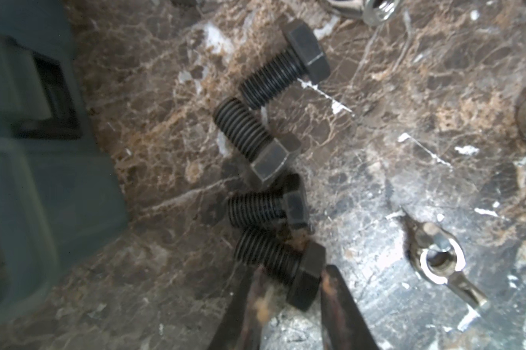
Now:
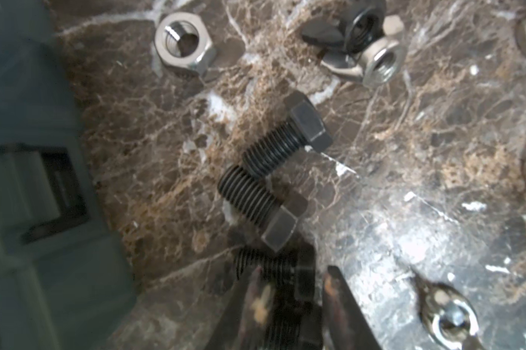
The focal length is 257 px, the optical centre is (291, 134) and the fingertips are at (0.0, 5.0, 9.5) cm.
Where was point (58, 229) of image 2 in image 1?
[50, 133]
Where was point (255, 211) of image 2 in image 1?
[248, 143]
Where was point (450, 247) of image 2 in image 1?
[441, 189]
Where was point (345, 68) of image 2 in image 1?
[346, 1]
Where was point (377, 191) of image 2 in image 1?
[372, 130]
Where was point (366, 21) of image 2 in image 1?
out of view
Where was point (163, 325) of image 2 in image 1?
[154, 252]
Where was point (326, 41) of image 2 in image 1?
out of view
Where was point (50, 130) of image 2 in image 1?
[43, 40]
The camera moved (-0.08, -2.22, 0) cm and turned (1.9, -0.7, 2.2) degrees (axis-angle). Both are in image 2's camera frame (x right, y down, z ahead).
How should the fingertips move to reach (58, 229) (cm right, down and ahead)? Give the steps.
Same point in image 1: (50, 133)
Lens distortion: small
Without the rotation = (50, 133) rotated by (-1.9, 0.7, -2.2) degrees = (56, 151)
Parallax in y = 151 - 229 = -78 px
Pixels from centre = 151 - 134 = 17 px
Depth = (focal length * move down - pixels from centre * move ahead) / parallax = (257 * (-2.22) - 17 * 0) / (-78) = (-570.54 - 0) / (-78) = -570.54 / (-78) = 7.3 cm
Right of the camera = (x - centre x) * depth / focal length = (58 - 291) * 7.3 / 257 = -6.6 cm
Down from the camera = (y - centre y) * depth / focal length = (229 - 134) * 7.3 / 257 = 2.7 cm
Offset = (right, down, depth) - fingertips = (-6.6, 2.7, 7.3) - (0.0, 5.0, 9.5) = (-6.6, -2.3, -2.2) cm
Would the fingertips close on that exact spot? no
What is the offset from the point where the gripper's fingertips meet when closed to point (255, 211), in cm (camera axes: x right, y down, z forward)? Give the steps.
Same point in image 1: (248, 143)
Lens distortion: small
Without the rotation = (248, 143) rotated by (-1.9, 0.7, -2.2) degrees = (252, 153)
Parallax in y = 153 - 211 = -58 px
Pixels from centre = 153 - 134 = 19 px
Depth = (focal length * move down - pixels from centre * move ahead) / parallax = (257 * (-2.22) - 19 * 0) / (-58) = (-570.54 - 0) / (-58) = -570.54 / (-58) = 9.8 cm
Right of the camera = (x - centre x) * depth / focal length = (255 - 291) * 9.8 / 257 = -1.4 cm
Down from the camera = (y - centre y) * depth / focal length = (211 - 134) * 9.8 / 257 = 2.9 cm
Offset = (right, down, depth) - fingertips = (-1.4, 2.9, 9.8) - (0.0, 5.0, 9.5) = (-1.4, -2.1, 0.3) cm
Would the fingertips close on that exact spot? no
